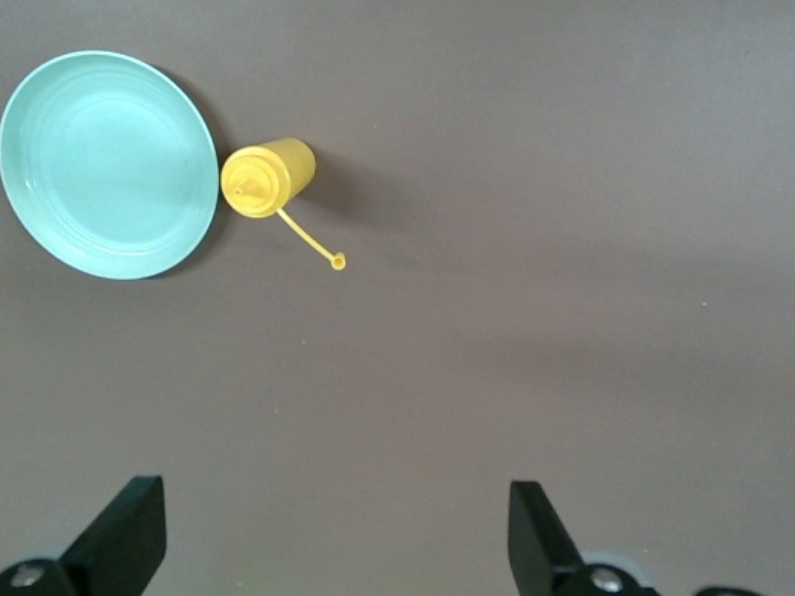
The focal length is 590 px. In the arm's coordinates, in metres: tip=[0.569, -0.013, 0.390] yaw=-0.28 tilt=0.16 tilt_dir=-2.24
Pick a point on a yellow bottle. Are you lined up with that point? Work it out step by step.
Yellow bottle: at (263, 177)
Where the gripper would land: (390, 232)
Gap right in the image ≈ -0.077 m
Gap up in the image ≈ 0.065 m
Image right, in the arm's axes = (cos(yaw), sin(yaw)) = (cos(-0.28), sin(-0.28)) = (0.961, -0.276)
Image up, in the arm's axes = (-sin(yaw), cos(yaw)) = (0.276, 0.961)
Move = gap right * image right + gap up * image up = -0.077 * (0.961, -0.276) + 0.065 * (0.276, 0.961) = (-0.056, 0.084) m
New position = tip + move = (0.569, -0.013) + (-0.056, 0.084) = (0.513, 0.071) m
Length of the move = sqrt((-0.056)^2 + 0.084^2) = 0.101 m
Lined up (within 0.02 m)? 0.101 >= 0.02, so no
